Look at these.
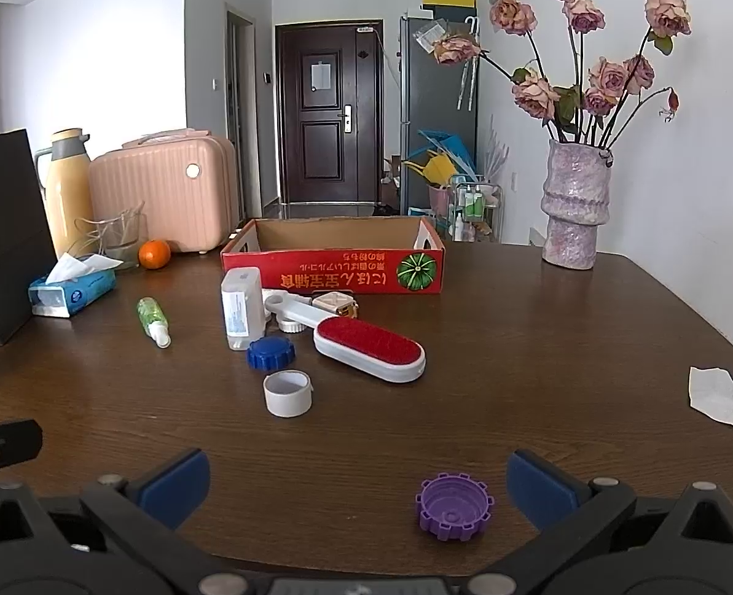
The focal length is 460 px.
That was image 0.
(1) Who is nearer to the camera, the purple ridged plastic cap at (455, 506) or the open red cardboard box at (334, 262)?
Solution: The purple ridged plastic cap.
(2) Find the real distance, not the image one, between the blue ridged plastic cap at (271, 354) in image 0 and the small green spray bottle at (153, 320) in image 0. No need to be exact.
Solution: 19 centimetres.
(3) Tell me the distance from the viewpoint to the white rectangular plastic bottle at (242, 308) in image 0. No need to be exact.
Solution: 51 centimetres.
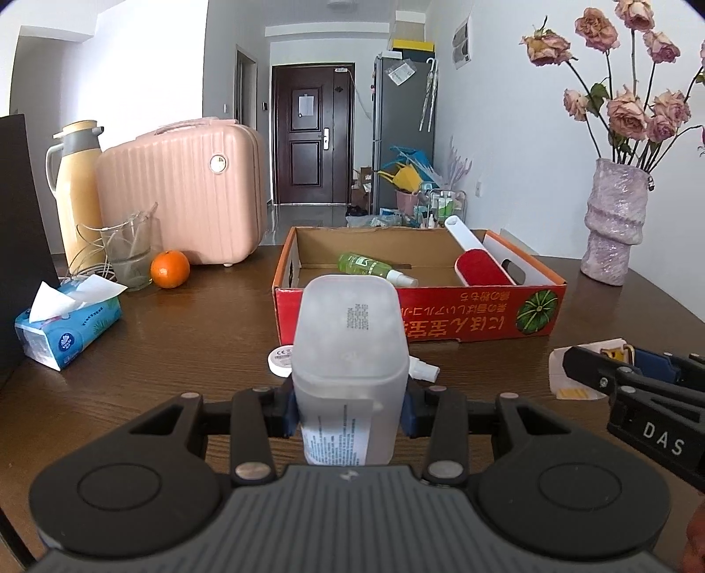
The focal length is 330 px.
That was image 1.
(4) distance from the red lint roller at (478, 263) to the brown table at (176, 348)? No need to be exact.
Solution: 39 centimetres.
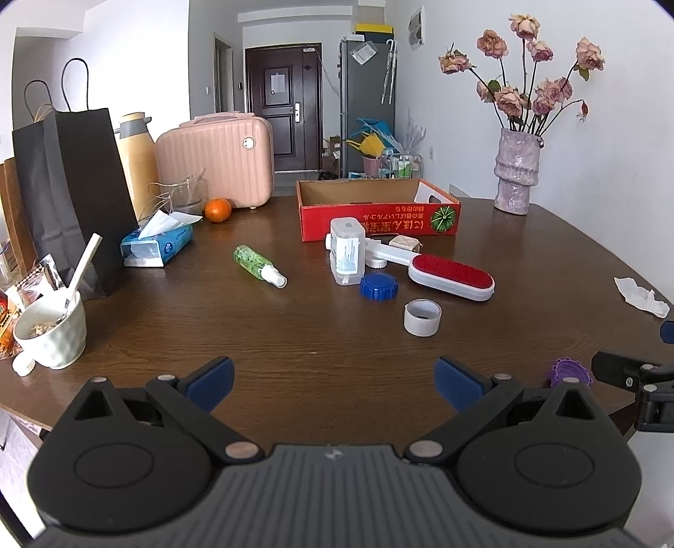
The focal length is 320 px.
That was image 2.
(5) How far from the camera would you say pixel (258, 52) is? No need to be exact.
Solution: 386 centimetres.
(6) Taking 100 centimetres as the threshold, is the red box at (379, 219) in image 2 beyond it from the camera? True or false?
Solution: False.
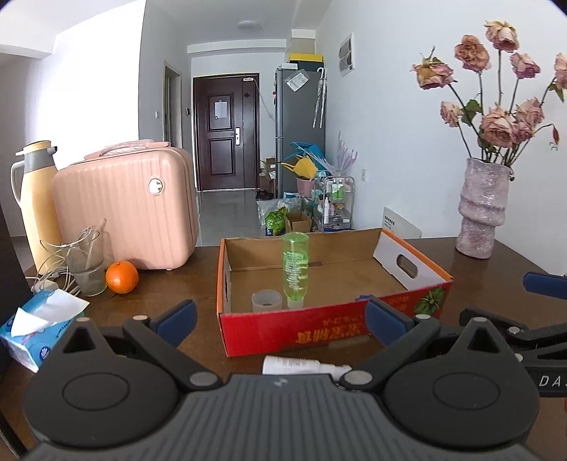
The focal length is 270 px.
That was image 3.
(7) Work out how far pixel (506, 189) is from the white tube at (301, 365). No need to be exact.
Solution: 60 centimetres.
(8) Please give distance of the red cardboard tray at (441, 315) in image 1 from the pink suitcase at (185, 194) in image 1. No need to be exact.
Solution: 42 centimetres.
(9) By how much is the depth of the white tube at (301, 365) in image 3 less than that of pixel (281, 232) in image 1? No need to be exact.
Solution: 327 centimetres.
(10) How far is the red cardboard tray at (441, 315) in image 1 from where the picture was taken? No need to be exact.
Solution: 33 centimetres.
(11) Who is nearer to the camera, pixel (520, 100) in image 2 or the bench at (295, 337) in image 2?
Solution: The bench at (295, 337) in image 2.
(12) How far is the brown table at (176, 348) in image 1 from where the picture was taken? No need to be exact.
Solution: 33 centimetres.
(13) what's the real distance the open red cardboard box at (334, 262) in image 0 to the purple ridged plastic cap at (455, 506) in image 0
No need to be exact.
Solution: 43 centimetres.
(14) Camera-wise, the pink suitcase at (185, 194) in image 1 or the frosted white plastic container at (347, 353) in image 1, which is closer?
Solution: The frosted white plastic container.
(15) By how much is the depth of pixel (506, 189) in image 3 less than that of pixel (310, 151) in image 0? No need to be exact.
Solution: 458 centimetres.
